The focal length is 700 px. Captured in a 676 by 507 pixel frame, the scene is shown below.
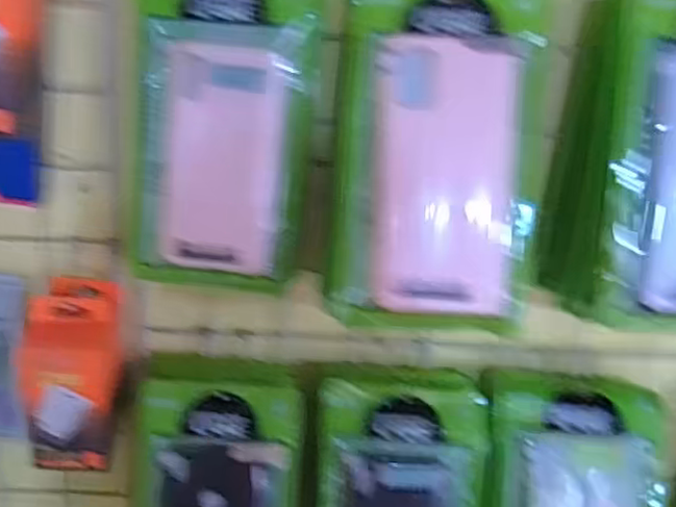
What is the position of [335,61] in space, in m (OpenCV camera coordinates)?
(-0.002, -0.130, 0.478)

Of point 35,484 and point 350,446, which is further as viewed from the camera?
point 35,484

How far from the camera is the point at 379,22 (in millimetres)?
418

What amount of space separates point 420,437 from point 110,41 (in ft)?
1.148

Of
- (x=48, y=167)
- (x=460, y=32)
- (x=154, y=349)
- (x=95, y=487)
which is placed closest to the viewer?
(x=460, y=32)

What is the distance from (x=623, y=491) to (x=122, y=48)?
46.5cm

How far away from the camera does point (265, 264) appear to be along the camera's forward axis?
46.5 centimetres

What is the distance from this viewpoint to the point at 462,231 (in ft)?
1.379

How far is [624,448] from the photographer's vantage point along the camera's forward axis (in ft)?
1.712

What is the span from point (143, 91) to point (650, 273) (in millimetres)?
335

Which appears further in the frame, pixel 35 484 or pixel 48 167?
pixel 35 484

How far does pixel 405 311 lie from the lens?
0.423 meters

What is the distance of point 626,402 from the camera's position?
20.91 inches

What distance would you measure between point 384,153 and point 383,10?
0.275ft

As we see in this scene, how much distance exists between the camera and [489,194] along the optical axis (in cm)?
42.0

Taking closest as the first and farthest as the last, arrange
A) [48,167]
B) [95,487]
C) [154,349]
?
[48,167], [154,349], [95,487]

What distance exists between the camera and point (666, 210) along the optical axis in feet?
1.463

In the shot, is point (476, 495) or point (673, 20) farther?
point (476, 495)

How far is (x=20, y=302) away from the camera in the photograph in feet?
1.687

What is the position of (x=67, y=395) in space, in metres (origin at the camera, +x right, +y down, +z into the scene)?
(-0.180, 0.094, 0.454)

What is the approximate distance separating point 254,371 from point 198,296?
0.079m

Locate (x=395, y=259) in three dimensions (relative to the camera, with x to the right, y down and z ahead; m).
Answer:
(0.033, 0.004, 0.421)

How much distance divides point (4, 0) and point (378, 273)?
0.274 m
